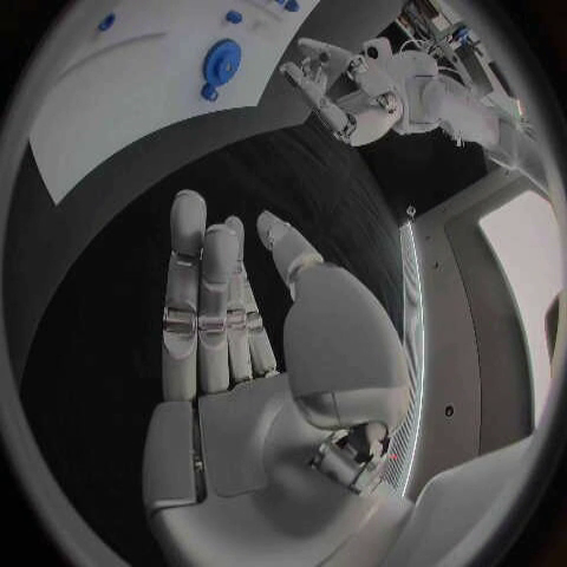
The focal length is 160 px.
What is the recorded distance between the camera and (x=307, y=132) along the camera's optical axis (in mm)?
1187

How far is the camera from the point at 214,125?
0.23 metres

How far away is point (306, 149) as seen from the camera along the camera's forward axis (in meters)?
1.08

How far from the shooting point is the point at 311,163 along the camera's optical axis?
104.7 cm

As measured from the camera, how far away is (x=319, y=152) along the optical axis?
1192 millimetres

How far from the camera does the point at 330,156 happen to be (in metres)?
1.31

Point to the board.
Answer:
(106, 106)

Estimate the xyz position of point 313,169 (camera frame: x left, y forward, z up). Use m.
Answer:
(-0.259, 1.043, 0.665)

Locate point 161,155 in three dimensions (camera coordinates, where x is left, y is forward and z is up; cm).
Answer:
(18.1, 17.5, 15.7)

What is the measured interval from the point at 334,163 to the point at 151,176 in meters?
1.58

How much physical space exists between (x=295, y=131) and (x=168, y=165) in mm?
1233

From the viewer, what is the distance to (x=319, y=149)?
122.0 centimetres

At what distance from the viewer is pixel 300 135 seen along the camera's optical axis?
1.09 meters
